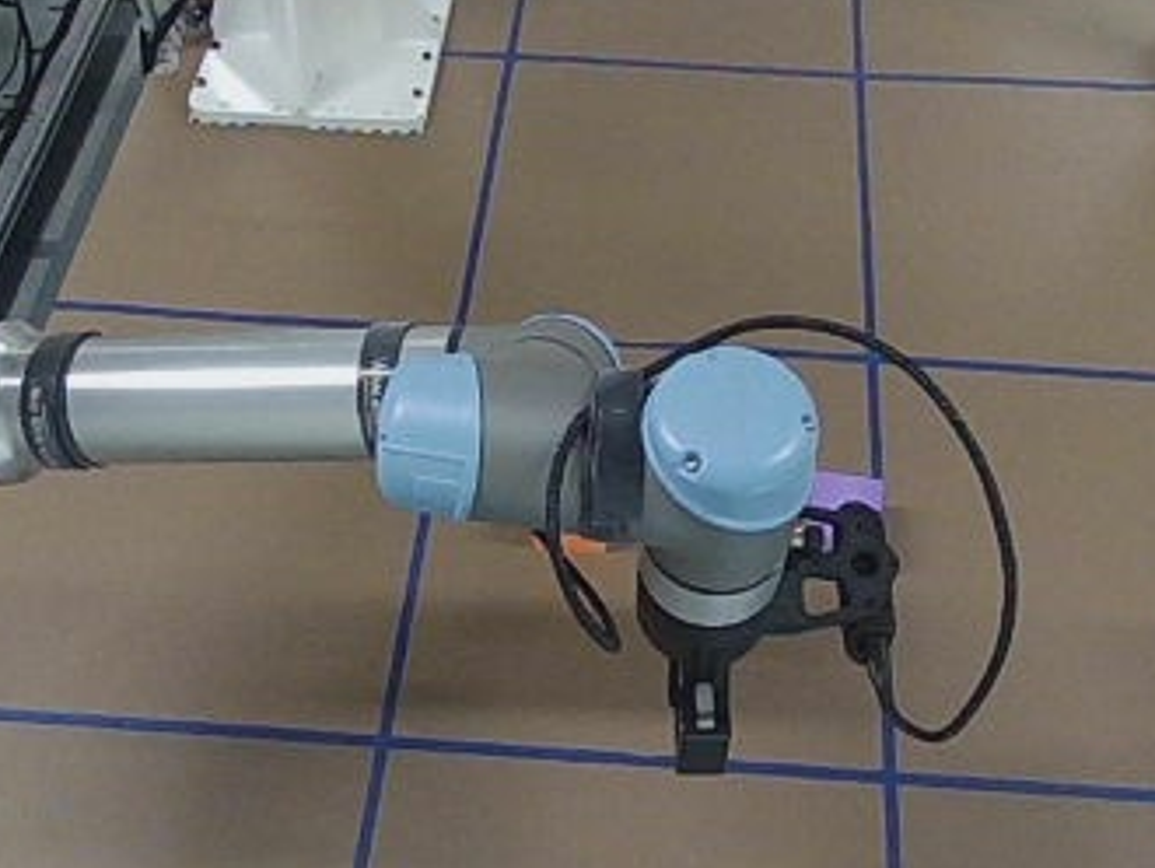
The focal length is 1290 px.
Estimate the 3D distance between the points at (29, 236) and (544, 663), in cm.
179.0
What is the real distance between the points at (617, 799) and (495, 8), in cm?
94.2
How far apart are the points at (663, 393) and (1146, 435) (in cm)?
78.6
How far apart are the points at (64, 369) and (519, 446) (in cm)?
30.6
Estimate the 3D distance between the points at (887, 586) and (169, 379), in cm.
40.1
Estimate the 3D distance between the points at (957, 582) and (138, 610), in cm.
69.2
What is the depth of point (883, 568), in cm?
67.6
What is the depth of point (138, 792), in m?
0.997
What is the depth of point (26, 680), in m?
1.050
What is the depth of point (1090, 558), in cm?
111.6
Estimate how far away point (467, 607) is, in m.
1.087
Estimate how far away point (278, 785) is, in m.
1.002
